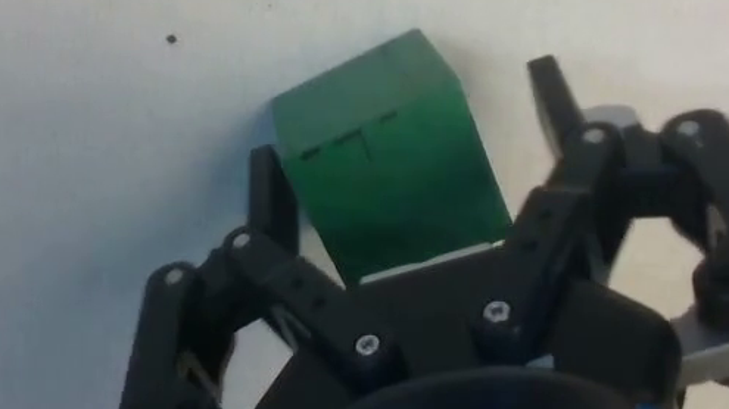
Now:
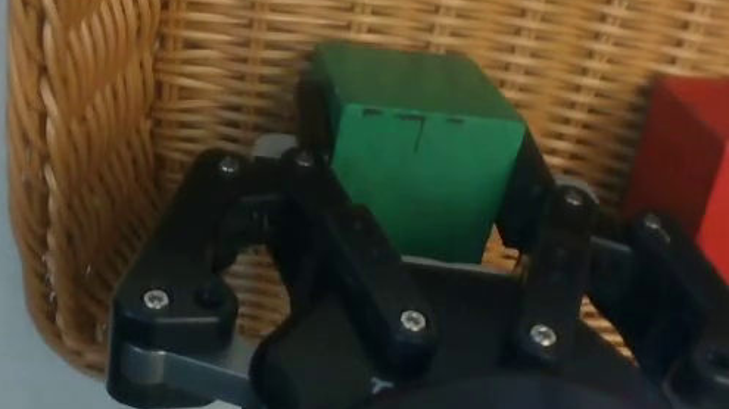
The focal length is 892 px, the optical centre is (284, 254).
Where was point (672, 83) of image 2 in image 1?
out of view
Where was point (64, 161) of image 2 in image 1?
out of view
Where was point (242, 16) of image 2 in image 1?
out of view
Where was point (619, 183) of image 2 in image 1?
out of view
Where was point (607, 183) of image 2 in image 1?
out of view
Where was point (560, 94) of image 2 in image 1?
out of view
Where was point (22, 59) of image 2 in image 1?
out of view
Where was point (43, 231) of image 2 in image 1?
out of view
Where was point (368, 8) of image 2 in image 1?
out of view
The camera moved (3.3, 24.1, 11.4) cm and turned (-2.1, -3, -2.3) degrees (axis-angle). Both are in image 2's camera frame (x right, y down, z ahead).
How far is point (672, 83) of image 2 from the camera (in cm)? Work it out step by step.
In image 1: out of view, so can't triangulate
Depth by eye ≈ 27.4 cm
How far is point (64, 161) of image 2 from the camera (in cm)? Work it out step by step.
In image 1: out of view, so can't triangulate
Depth by eye ≈ 24.4 cm
